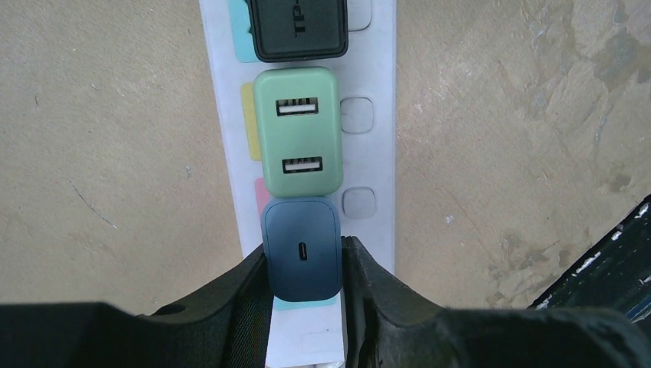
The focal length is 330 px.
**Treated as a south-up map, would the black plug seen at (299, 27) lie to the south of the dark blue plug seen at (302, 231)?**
yes

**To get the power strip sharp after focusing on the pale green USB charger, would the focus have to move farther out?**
yes

